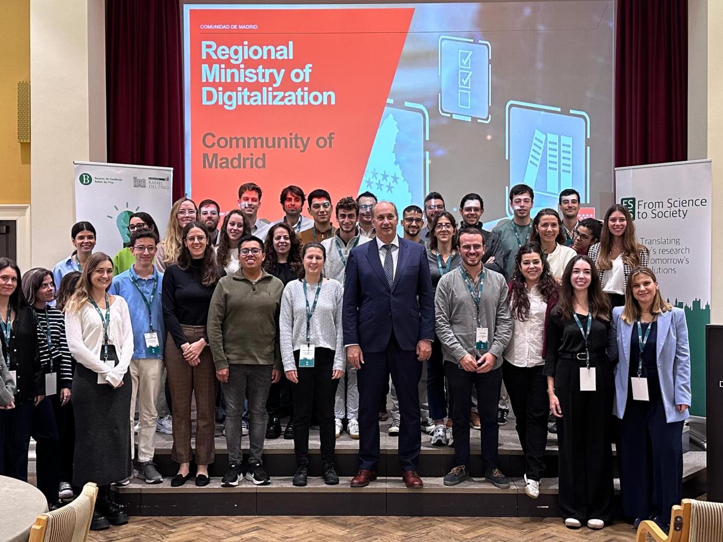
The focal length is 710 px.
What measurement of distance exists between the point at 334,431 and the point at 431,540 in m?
0.94

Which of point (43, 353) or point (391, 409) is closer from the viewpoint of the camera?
point (43, 353)

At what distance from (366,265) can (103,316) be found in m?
1.59

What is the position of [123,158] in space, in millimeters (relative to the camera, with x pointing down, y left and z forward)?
(-1124, 2381, 7195)

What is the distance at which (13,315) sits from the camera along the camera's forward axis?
4069 millimetres

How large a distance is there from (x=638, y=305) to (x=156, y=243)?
9.97ft

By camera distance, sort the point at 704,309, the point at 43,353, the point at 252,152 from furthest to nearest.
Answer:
the point at 252,152
the point at 704,309
the point at 43,353

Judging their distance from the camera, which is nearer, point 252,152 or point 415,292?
point 415,292

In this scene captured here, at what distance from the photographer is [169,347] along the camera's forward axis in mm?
4557

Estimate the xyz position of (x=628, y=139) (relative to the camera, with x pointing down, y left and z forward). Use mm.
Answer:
(-1306, -2655, 7080)

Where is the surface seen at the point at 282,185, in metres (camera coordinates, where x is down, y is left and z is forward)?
(-0.86, 0.79, 7.17)

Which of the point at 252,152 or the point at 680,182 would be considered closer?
the point at 680,182

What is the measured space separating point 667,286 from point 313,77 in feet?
12.7

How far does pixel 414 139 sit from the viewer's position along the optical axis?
23.6ft

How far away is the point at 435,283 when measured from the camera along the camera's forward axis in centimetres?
497

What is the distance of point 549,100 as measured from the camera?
7163mm

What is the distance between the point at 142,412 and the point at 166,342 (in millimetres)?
460

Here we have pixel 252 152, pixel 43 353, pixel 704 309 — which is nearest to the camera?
pixel 43 353

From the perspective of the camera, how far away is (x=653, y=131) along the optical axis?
23.1 ft

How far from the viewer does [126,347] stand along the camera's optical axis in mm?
4250

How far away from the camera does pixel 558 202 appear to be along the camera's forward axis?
6995 millimetres

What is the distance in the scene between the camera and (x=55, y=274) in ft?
16.7

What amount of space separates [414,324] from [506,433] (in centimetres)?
137
